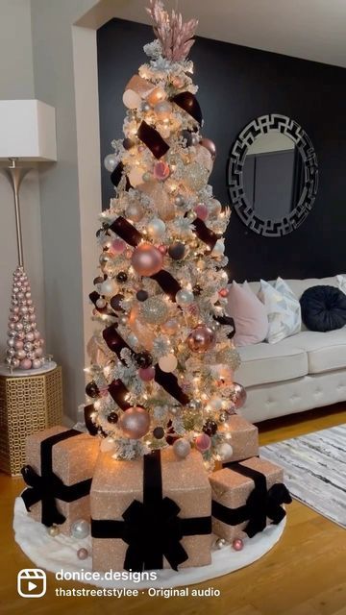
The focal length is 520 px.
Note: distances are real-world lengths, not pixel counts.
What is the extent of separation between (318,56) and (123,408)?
3.29 m

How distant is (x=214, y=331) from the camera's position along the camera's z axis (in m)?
2.23

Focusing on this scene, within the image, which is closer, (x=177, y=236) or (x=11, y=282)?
(x=177, y=236)

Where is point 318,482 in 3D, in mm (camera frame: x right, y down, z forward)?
(708, 853, 2537)

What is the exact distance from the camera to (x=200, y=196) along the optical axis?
7.07ft

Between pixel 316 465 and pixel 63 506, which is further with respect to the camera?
pixel 316 465

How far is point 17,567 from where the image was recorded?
192 centimetres

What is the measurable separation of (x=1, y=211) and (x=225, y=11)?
1792 mm

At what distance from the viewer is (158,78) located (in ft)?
6.73

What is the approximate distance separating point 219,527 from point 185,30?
1.97 m

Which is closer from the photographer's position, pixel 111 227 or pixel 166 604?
pixel 166 604

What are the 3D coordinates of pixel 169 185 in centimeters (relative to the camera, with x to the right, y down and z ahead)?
(-1, -48, 206)

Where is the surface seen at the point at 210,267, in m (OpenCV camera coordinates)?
(0.16, -0.17, 2.22)

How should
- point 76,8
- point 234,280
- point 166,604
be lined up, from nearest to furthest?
point 166,604
point 76,8
point 234,280

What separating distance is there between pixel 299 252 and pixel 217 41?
5.66 ft

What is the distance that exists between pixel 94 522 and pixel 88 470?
0.95 feet

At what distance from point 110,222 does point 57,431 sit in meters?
0.94

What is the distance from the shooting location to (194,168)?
2.06 metres

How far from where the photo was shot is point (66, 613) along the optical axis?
1708mm

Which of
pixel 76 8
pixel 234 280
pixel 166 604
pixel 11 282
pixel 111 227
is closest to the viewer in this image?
pixel 166 604

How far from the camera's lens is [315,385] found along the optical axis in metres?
3.32

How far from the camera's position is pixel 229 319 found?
2.42m

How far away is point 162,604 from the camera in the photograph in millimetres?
1745
